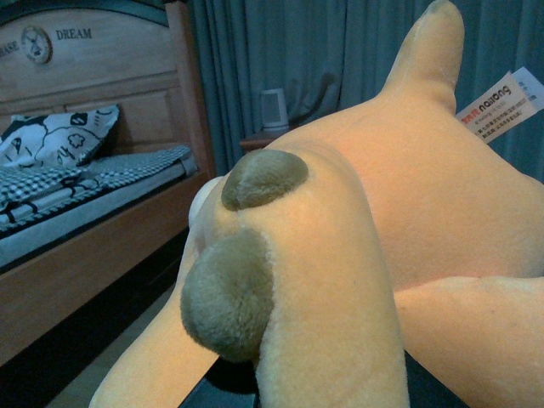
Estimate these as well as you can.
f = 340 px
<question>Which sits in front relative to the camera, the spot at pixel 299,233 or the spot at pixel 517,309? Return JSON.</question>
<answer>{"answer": "spot at pixel 299,233"}</answer>
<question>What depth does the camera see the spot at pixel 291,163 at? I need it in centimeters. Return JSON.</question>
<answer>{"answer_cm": 7.4}</answer>
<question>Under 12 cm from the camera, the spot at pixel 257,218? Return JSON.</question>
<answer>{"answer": true}</answer>
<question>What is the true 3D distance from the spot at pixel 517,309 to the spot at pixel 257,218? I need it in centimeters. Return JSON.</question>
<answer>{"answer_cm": 7.7}</answer>
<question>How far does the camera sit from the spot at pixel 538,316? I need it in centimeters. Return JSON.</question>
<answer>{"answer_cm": 8.8}</answer>
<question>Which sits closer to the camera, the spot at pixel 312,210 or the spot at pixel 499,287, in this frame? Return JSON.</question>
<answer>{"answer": "spot at pixel 312,210"}</answer>
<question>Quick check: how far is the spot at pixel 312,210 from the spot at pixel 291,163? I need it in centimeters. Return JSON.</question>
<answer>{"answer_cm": 1.2}</answer>
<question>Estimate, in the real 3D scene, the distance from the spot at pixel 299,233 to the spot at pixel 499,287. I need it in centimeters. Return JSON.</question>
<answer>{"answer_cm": 6.9}</answer>
